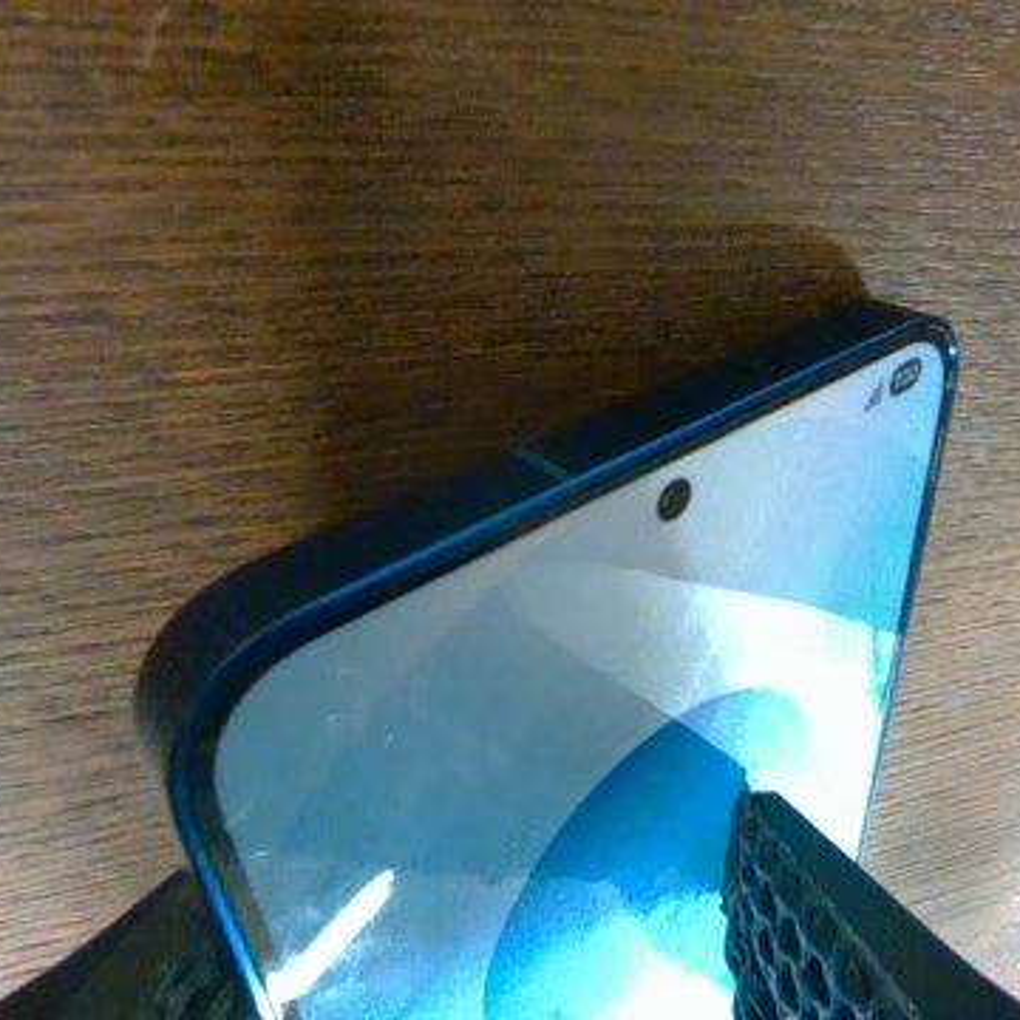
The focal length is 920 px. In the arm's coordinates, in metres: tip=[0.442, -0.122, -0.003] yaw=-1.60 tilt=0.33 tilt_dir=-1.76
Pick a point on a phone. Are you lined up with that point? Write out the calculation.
Phone: pixel (471, 704)
Spot straight below the gripper: (536, 837)
Offset right in the image ≈ -0.008 m
Offset up in the image ≈ 0.026 m
Image right, in the arm's axes = (cos(yaw), sin(yaw)) = (cos(-1.60), sin(-1.60)) = (-0.029, -1.000)
Image up, in the arm's axes = (-sin(yaw), cos(yaw)) = (1.000, -0.029)
Move = offset right × image right + offset up × image up = -0.008 × (-0.029, -1.000) + 0.026 × (1.000, -0.029) = (0.026, 0.007) m
Target = tip + move = (0.442, -0.122) + (0.026, 0.007) = (0.468, -0.115) m
Distance to move = √(0.026² + 0.007²) = 0.027 m
Lined up (within 0.02 m)? 0.027 ≥ 0.02, so no
